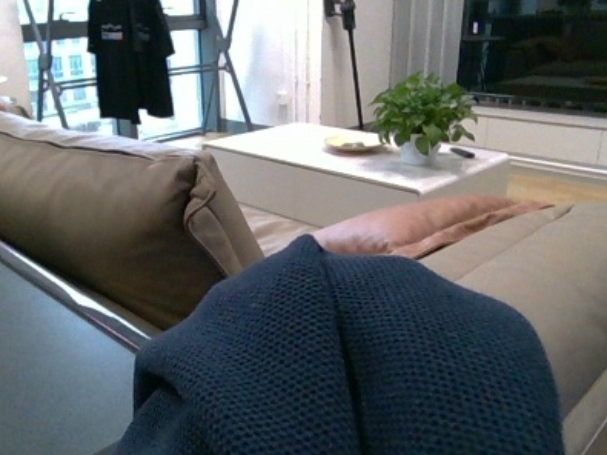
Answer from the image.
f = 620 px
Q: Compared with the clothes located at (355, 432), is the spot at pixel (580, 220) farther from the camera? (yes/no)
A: yes
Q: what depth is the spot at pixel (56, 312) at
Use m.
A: approx. 0.400 m
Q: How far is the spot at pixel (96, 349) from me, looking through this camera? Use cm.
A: approx. 35.8 cm
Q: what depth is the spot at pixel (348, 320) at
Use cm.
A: approx. 7.5 cm
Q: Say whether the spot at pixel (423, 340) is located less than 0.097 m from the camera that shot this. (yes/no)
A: yes
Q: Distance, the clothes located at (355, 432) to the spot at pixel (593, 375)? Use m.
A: approx. 0.725 m
